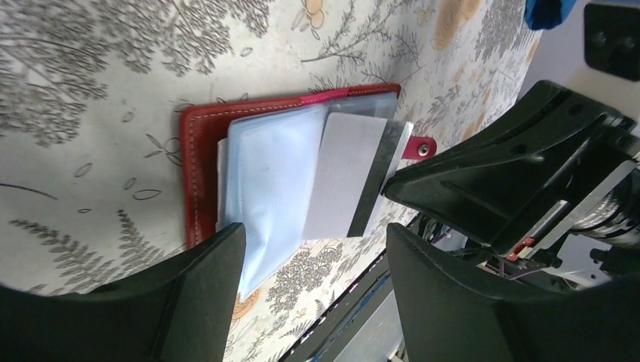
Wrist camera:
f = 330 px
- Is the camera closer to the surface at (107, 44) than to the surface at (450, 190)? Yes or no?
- Yes.
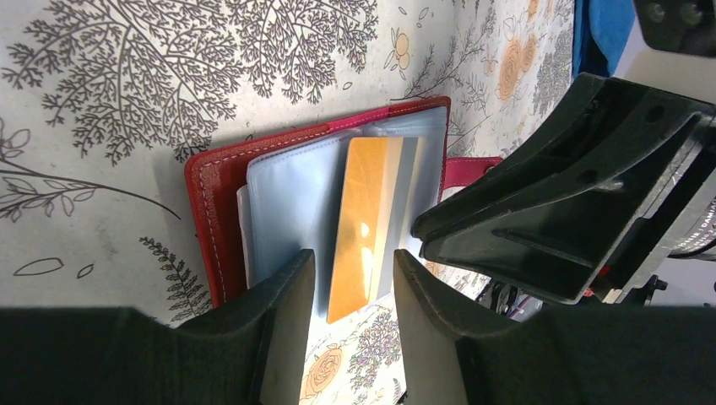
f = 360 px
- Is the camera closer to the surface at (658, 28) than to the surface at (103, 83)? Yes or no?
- No.
